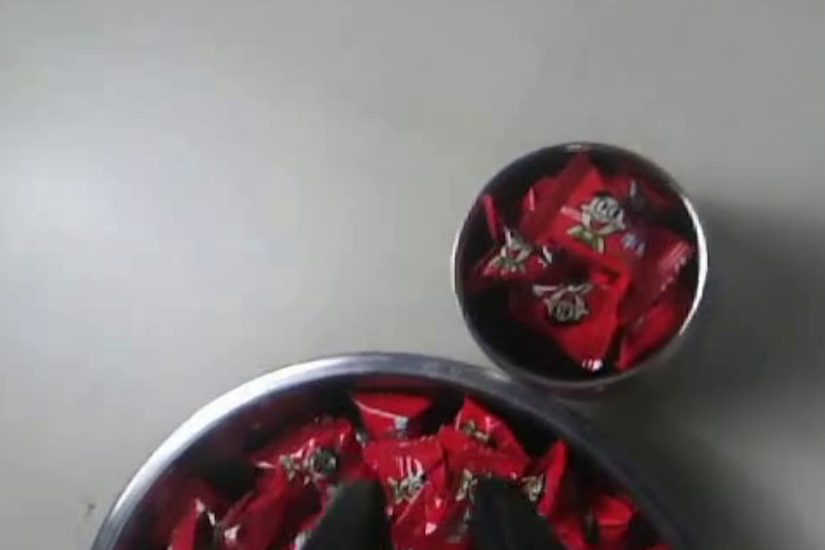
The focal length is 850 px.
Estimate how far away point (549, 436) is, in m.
0.27
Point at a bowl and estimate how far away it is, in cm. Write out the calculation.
Position in the image: (514, 348)
Edges: (464, 316), (697, 214)
Size in the image = sqrt((697 - 464)**2 + (316 - 214)**2) = 254 px
Real size ~ 6.5 cm
Distance from the camera = focal length * real size / size in the image = 850 * 6.5 / 254 = 21.8 cm
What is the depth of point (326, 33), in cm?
33.5
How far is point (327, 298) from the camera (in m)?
0.33
